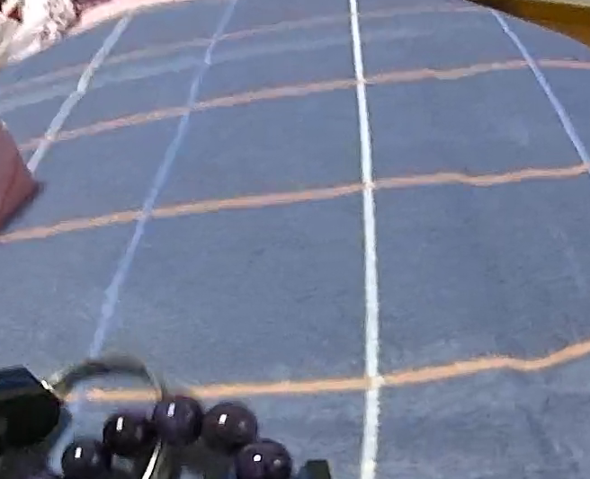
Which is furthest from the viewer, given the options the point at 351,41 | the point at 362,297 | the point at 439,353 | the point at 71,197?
the point at 351,41

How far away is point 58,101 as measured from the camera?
0.339m

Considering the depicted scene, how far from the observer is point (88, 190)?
0.826 ft

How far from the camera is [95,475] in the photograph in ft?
0.405

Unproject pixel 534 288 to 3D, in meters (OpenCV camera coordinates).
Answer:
(0.073, 0.013, 0.157)

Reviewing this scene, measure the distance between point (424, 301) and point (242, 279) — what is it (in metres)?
0.062

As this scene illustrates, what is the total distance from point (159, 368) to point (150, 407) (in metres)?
0.014

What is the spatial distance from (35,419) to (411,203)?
0.484 feet

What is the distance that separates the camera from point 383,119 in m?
0.246

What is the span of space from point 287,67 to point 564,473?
0.254 meters

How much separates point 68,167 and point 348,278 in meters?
0.172

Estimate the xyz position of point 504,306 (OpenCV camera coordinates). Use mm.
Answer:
(62, 18, 155)

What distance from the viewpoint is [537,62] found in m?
0.263

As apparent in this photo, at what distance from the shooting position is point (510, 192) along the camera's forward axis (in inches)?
7.61

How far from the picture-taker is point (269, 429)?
0.141 m

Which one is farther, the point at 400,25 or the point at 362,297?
the point at 400,25

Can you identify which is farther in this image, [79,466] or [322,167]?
[322,167]

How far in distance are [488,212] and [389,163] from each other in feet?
0.160

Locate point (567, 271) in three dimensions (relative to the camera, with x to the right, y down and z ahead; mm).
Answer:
(86, 7, 159)

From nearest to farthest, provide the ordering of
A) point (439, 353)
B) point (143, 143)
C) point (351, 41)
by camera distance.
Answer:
point (439, 353) → point (143, 143) → point (351, 41)

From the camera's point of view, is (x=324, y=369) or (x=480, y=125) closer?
(x=324, y=369)

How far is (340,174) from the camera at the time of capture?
0.221m

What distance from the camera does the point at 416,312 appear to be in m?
0.161
